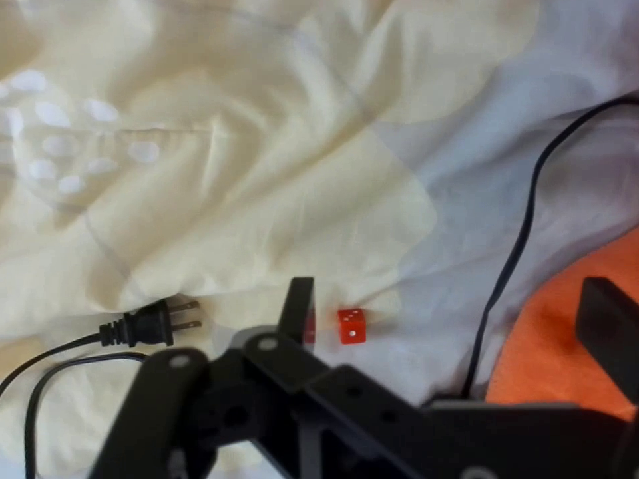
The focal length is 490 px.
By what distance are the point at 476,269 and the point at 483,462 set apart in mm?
218

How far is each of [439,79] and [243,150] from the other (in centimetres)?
10.1

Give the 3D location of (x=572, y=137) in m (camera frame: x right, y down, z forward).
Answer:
(0.131, -0.053, 0.246)

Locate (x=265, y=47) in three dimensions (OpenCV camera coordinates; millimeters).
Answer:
(-24, -87, 224)

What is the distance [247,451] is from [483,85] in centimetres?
26.2

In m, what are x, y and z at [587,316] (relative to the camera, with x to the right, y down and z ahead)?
(0.084, 0.024, 0.148)

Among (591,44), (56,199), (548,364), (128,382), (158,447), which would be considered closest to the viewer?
(158,447)

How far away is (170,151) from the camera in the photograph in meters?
0.243

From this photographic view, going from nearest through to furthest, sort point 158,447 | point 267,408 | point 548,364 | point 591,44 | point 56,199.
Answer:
point 158,447, point 267,408, point 591,44, point 56,199, point 548,364

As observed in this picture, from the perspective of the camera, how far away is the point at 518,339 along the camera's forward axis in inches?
11.00

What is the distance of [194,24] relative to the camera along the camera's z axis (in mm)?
212

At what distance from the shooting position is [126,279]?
25.6 cm

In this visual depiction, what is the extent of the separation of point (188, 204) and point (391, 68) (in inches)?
4.74

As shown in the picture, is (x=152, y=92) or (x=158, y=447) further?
(x=152, y=92)

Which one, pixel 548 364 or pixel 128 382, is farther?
pixel 128 382

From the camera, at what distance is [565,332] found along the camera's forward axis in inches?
10.55

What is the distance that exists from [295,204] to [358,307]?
0.077 m

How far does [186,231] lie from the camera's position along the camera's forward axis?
25.4cm

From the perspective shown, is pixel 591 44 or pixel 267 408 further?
pixel 591 44

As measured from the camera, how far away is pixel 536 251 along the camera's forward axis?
0.872 ft

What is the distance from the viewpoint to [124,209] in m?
0.249

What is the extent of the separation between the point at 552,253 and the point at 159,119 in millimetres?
217

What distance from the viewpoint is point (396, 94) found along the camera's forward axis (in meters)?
0.234
